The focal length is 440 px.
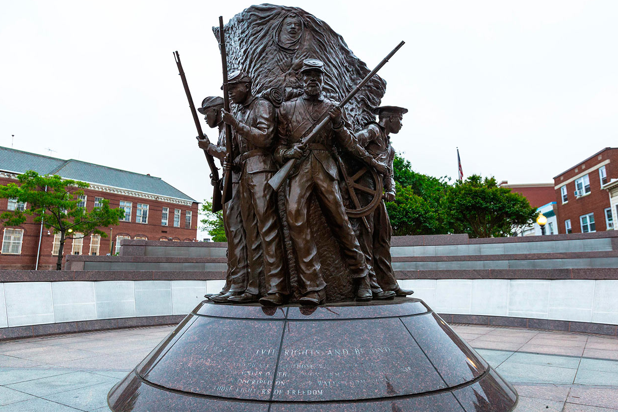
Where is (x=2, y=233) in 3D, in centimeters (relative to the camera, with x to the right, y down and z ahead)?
(-2963, 263, 4270)

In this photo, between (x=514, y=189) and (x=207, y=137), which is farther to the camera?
(x=514, y=189)

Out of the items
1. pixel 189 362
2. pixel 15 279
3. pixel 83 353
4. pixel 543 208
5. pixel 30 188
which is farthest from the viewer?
pixel 543 208

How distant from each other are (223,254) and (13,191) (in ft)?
77.7

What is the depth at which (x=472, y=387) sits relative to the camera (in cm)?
409

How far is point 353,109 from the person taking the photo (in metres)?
6.68

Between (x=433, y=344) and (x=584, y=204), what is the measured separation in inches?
1647

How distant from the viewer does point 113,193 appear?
162 ft

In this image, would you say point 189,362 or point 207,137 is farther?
point 207,137

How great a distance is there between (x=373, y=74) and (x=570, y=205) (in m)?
43.0

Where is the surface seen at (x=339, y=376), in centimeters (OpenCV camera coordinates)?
(27, 147, 381)

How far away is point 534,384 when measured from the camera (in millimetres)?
5055

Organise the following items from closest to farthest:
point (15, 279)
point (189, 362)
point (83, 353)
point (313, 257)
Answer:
point (189, 362) → point (313, 257) → point (83, 353) → point (15, 279)

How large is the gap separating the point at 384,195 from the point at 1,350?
700 cm

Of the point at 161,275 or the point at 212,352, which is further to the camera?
the point at 161,275

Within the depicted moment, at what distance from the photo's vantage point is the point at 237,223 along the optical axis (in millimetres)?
5968

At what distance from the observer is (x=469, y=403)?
384cm

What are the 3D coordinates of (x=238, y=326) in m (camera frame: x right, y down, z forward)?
(-0.72, 1.21, 4.46)

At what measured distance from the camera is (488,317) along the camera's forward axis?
11.3 metres

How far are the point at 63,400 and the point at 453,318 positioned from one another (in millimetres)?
9918

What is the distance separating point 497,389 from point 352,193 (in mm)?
2757

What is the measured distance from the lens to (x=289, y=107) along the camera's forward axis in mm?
5495

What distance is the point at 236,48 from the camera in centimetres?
692
